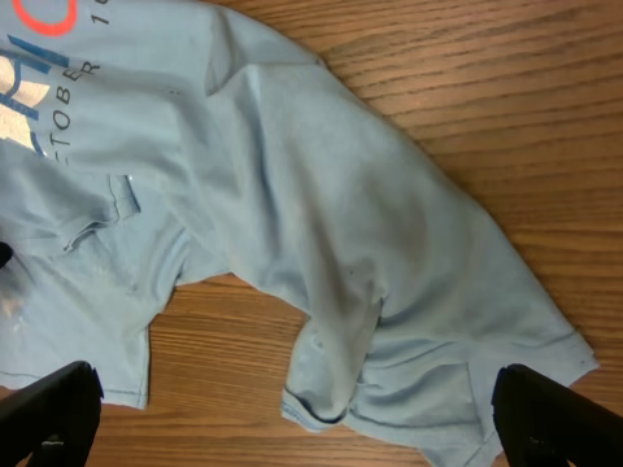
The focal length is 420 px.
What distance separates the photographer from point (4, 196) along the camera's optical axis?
0.35 m

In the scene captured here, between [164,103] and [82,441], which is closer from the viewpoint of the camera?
[82,441]

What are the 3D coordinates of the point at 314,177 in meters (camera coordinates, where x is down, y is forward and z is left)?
(-0.034, 0.253, -0.002)

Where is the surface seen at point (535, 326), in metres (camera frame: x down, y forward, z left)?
(0.058, 0.268, -0.140)

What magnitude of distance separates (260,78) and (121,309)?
9.02 inches

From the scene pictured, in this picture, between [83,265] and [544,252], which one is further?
[83,265]

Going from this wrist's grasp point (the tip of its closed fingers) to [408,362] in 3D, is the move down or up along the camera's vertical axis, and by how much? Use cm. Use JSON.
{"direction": "down", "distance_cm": 5.6}

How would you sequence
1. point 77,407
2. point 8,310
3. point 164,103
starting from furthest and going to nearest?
point 8,310 > point 164,103 > point 77,407

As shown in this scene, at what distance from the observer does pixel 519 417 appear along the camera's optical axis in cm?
8.7

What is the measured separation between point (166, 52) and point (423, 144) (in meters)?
0.19

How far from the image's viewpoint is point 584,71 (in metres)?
0.23

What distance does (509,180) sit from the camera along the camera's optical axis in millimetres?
255

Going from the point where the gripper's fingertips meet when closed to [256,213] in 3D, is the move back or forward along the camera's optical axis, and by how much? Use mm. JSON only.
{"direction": "forward", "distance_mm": 160}

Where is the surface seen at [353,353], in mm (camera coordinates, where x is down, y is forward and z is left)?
(79, 279, -28)

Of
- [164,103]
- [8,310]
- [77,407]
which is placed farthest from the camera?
[8,310]

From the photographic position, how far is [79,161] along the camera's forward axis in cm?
31.2

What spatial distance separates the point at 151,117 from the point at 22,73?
114 mm

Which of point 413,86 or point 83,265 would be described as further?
point 83,265

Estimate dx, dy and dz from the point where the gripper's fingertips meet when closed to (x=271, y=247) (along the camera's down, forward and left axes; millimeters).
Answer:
(-26, 168, 21)

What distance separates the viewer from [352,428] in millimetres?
318

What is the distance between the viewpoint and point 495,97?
0.25 meters

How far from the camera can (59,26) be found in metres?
0.30

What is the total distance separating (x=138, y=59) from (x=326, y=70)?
0.482ft

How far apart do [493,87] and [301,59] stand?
114mm

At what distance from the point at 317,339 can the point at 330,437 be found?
0.287 feet

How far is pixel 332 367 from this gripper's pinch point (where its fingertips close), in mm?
194

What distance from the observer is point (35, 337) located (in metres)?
0.38
